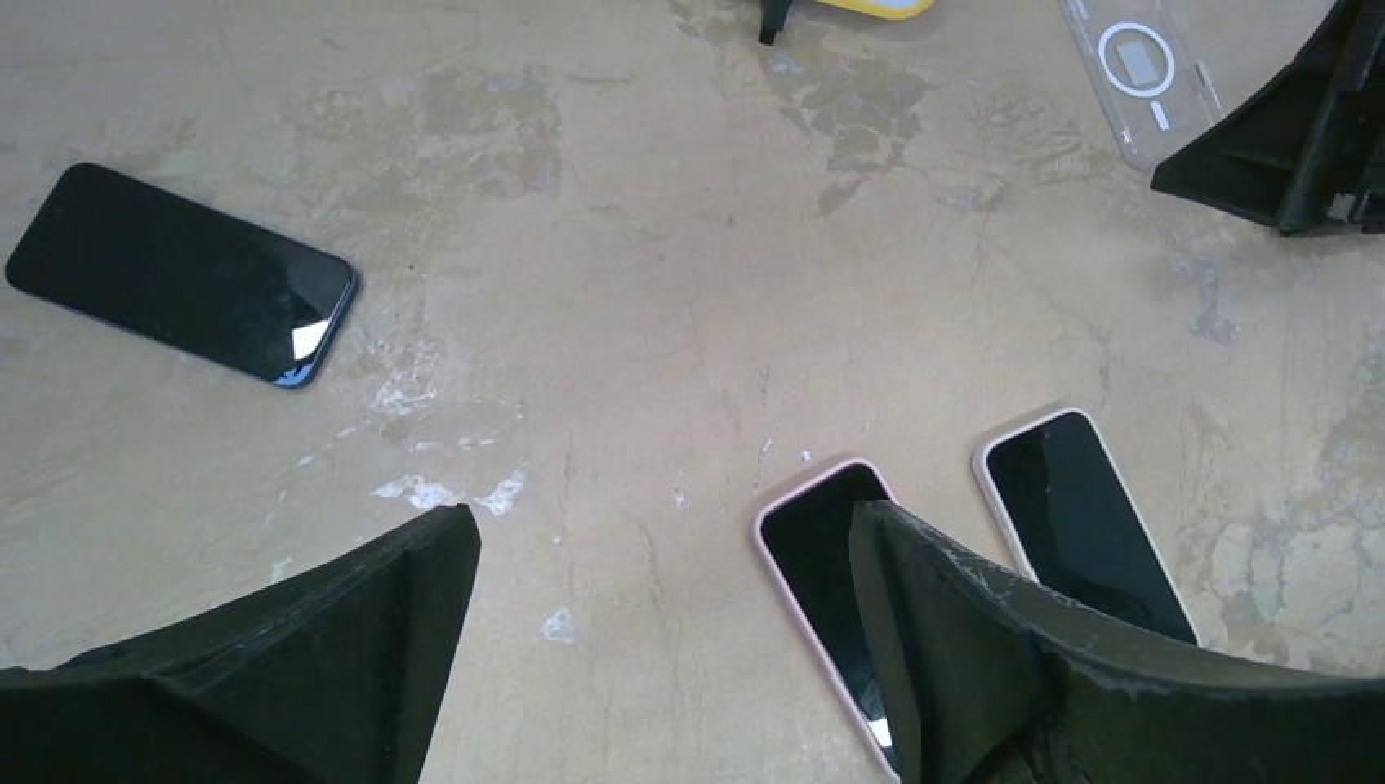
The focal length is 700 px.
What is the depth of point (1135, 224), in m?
0.430
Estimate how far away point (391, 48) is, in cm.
38.5
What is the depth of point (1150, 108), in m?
0.449
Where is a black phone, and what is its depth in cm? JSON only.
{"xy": [131, 253], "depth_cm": 33.8}
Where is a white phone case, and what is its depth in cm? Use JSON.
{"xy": [1050, 415], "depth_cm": 38.9}
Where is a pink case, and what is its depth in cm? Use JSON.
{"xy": [853, 461], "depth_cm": 36.3}
